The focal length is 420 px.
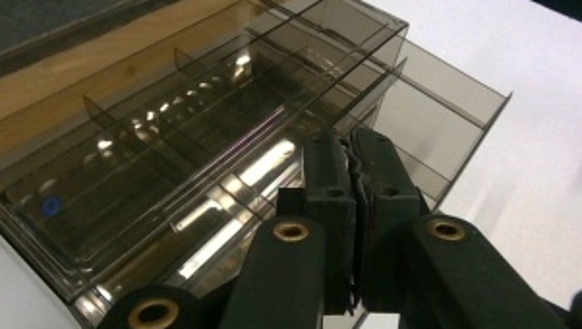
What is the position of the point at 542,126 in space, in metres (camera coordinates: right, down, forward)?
(0.226, -0.034, 0.368)

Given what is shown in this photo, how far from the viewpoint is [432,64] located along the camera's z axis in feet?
0.828

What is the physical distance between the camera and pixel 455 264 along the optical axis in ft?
0.212

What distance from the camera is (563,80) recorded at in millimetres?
417

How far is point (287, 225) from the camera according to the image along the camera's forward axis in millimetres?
75

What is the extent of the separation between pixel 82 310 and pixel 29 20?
65.82 inches

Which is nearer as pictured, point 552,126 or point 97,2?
point 552,126

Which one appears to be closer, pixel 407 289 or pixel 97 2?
pixel 407 289

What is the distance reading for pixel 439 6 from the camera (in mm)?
482

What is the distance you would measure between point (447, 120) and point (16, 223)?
0.232 metres

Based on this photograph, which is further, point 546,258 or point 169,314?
point 546,258

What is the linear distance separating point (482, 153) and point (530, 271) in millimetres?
103

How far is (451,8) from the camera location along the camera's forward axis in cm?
48.3

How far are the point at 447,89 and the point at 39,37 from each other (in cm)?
22.8

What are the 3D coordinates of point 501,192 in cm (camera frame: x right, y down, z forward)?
(16.1, 2.1, 31.6)

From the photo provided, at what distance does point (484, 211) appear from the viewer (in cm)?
30.3

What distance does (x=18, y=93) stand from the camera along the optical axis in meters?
0.221

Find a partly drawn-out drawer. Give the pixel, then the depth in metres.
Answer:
[436, 117], 0.269 metres
